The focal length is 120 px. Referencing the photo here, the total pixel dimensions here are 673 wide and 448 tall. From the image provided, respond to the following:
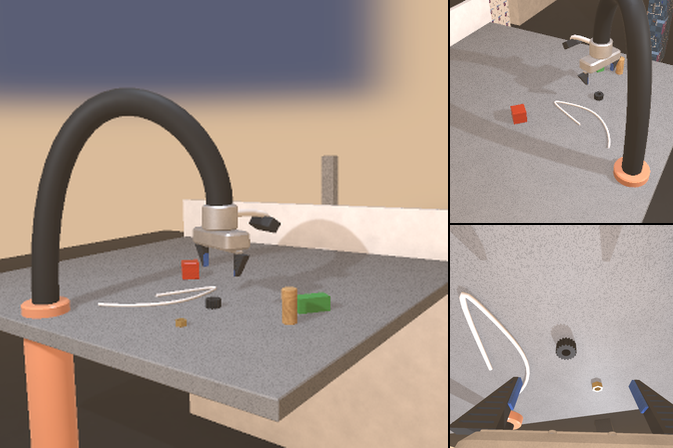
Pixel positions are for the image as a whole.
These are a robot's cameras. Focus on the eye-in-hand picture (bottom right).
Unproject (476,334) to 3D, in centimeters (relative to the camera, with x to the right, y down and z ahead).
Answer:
(-12.2, -0.2, 17.3)

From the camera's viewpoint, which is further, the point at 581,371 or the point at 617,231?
the point at 581,371

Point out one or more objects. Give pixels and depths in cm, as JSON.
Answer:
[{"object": "nut", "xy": [597, 385], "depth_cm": 22.7}, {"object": "gear", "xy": [566, 345], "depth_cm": 16.1}]

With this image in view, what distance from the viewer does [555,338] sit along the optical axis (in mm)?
176

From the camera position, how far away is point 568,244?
4.37 inches

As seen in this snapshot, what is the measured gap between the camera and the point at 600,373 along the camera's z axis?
0.22m

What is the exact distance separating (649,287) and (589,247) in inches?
3.14

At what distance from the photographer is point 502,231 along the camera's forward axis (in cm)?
10.9

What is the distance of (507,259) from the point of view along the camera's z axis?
12.1 centimetres

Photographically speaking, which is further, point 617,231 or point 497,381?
point 497,381

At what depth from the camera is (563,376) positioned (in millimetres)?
229

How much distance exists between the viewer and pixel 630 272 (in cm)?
12.1

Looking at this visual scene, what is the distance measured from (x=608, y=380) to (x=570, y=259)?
219mm

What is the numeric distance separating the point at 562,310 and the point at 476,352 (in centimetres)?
16.3

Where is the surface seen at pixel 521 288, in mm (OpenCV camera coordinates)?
(-46, -55, 137)

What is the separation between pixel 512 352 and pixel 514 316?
7.0cm

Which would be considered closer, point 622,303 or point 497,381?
point 622,303

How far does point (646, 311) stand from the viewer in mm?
145
